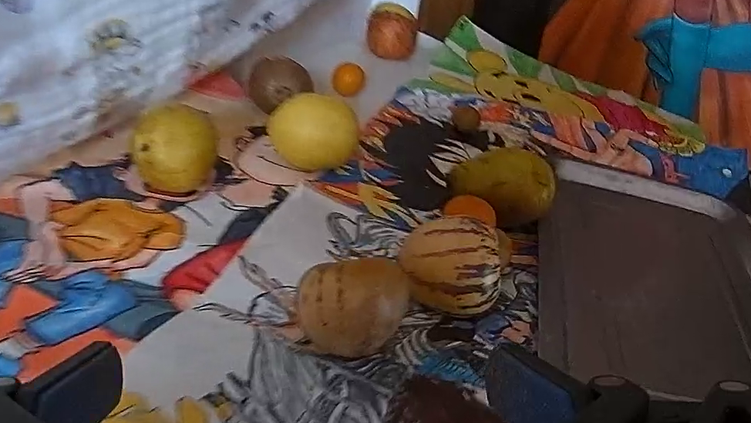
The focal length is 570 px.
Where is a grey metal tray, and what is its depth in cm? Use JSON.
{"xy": [661, 291], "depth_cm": 31.4}
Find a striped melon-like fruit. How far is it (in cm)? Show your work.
Location: (451, 259)
Opposite edges: (450, 217), (450, 313)
Size in the image = 313 - 217 = 96 px
Physical size ≈ 4.6 cm
Distance = focal length · physical size / size in the image = 570 · 4.6 / 96 = 27.3 cm
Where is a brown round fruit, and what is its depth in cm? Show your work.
Location: (280, 78)
Opposite edges: (248, 95), (302, 66)
Size in the image = √((302 - 248)² + (95 - 66)²) = 61 px
Physical size ≈ 5.0 cm
Distance = focal length · physical size / size in the image = 570 · 5.0 / 61 = 46.7 cm
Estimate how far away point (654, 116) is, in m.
0.637
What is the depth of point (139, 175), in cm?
36.3
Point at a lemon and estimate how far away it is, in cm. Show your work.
Location: (173, 137)
Opposite edges: (168, 193), (180, 104)
Size in the image = √((180 - 168)² + (193 - 104)²) = 90 px
Physical size ≈ 5.4 cm
Distance = focal length · physical size / size in the image = 570 · 5.4 / 90 = 34.2 cm
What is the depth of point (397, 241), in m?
0.331
